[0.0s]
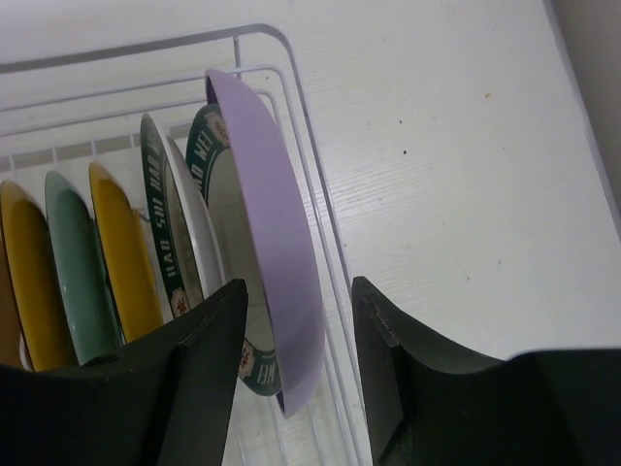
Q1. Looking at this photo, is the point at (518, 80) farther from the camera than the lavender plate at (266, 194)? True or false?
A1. True.

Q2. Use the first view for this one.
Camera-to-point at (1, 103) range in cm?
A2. About 31.3 cm.

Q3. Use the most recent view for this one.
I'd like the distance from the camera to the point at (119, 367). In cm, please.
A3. About 6.7 cm.

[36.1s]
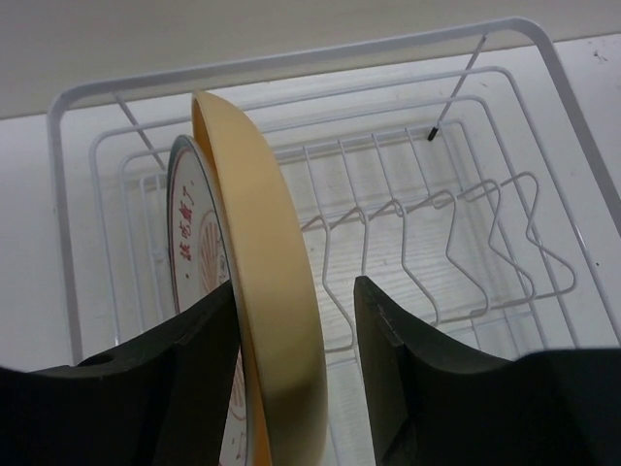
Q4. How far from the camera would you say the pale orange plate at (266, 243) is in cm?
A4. Roughly 11.0 cm.

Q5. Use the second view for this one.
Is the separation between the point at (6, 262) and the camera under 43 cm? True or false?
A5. True.

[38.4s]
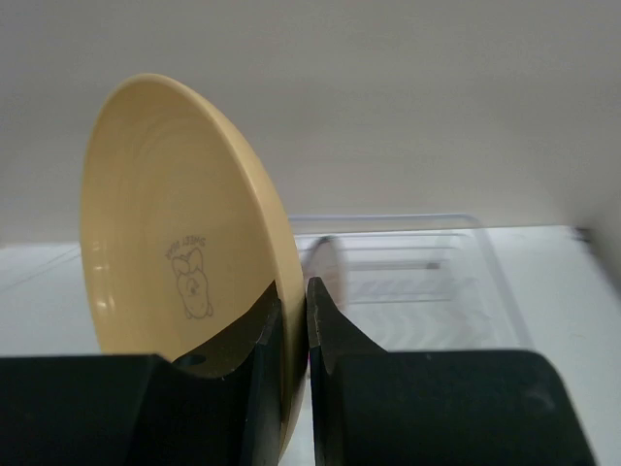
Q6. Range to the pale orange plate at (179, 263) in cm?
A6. 21.3 cm from the camera.

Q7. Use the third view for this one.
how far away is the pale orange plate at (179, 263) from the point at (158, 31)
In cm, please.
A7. Roughly 32.3 cm in a straight line.

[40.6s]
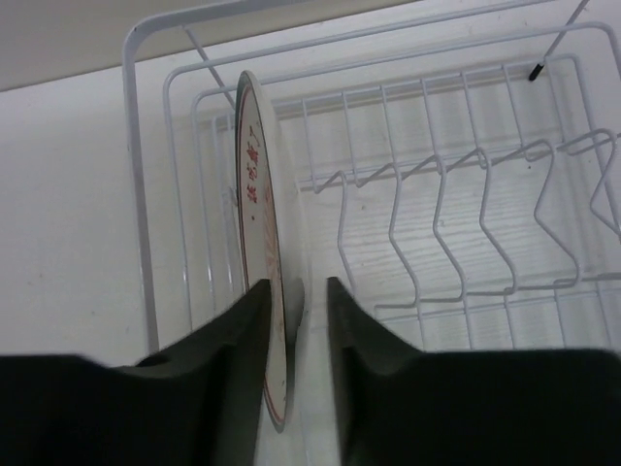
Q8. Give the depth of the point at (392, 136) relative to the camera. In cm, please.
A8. Approximately 30.4 cm.

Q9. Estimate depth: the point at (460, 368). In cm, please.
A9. Estimated at 3.2 cm.

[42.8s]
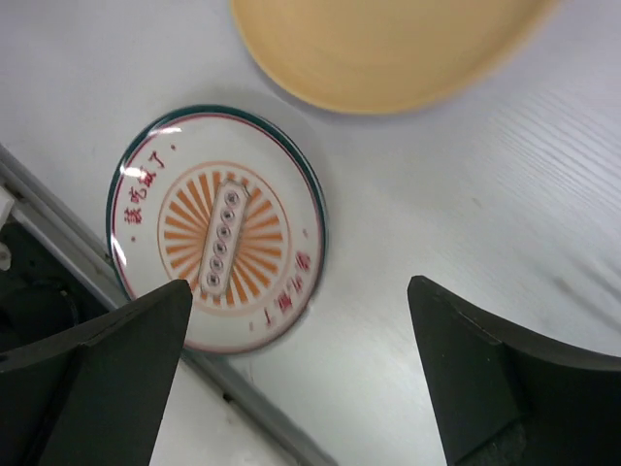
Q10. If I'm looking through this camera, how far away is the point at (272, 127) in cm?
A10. About 26.1 cm.

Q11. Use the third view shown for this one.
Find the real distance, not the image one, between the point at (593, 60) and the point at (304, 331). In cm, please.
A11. Just about 56.5 cm.

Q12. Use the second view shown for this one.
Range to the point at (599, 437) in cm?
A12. Looks like 2.9 cm.

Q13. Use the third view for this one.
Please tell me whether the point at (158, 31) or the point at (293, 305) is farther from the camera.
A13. Probably the point at (158, 31).

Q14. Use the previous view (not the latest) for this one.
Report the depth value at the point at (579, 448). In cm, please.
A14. About 2.8 cm.

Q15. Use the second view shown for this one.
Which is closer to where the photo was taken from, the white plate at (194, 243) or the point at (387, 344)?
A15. The point at (387, 344) is in front.

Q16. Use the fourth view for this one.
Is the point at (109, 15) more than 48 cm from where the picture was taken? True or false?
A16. False.

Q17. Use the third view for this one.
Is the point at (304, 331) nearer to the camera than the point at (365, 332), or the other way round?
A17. The point at (304, 331) is closer.

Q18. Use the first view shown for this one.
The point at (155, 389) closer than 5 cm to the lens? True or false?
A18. False.

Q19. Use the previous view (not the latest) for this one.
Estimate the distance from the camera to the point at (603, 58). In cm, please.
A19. Somewhere near 29.3 cm.

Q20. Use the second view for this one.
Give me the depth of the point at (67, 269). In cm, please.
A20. I'd estimate 18.6 cm.

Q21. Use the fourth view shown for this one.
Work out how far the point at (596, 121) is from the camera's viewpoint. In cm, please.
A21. Maybe 28.9 cm.

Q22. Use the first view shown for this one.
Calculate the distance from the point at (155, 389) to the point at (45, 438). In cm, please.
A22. Just about 2.1 cm.

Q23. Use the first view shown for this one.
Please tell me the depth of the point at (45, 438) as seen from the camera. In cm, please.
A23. 4.4 cm, roughly.

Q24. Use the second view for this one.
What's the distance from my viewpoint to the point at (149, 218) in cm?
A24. It's roughly 31.7 cm from the lens.

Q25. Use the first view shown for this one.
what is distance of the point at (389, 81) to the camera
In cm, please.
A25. Around 36.9 cm.

